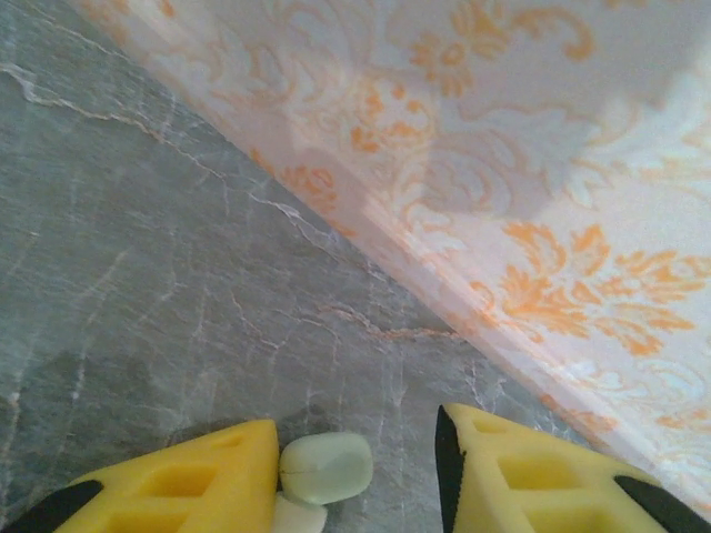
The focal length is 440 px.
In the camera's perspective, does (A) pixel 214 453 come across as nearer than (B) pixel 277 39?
Yes

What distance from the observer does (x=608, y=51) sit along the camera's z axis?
2.93 inches

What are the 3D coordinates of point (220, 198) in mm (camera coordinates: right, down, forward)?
(-32, -17, 109)

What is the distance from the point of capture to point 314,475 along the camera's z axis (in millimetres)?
89

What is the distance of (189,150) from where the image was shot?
0.108m

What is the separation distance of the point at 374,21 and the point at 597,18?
40 mm

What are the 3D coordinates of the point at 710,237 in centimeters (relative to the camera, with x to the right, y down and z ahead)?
(7.6, -0.6, 9.2)

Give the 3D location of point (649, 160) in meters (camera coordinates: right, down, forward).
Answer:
(0.059, -0.021, 0.085)

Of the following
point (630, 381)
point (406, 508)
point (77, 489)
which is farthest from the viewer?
point (630, 381)

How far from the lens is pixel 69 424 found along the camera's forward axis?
8.1 cm

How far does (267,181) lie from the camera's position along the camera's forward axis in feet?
0.383

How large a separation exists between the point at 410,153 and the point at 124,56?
0.243 feet

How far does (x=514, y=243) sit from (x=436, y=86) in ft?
0.157

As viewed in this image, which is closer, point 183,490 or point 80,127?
point 183,490

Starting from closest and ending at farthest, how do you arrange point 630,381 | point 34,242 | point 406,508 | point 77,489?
point 77,489
point 34,242
point 406,508
point 630,381

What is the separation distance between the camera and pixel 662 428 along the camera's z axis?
152 millimetres

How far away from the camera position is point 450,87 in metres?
0.091

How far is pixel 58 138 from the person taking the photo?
3.68 inches

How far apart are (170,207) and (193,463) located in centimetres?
5.9

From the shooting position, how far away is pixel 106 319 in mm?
89

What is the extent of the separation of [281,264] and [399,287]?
1.46 inches

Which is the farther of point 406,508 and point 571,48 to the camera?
point 406,508

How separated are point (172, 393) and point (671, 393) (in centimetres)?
14.6
